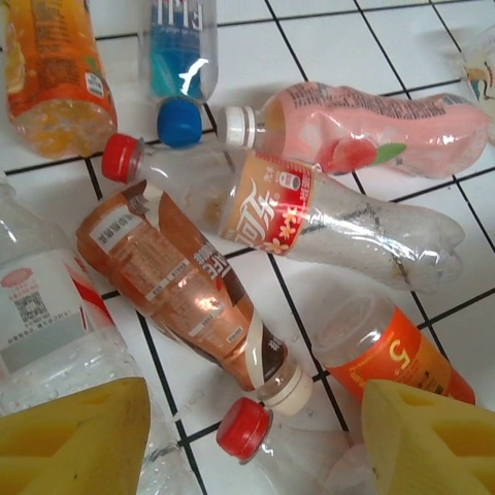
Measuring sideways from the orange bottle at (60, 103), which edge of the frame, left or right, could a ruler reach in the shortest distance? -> left
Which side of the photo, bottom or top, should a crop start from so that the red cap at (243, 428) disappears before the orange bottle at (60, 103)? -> bottom
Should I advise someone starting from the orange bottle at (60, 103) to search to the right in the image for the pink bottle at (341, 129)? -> yes
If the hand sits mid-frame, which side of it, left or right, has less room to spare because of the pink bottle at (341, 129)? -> right
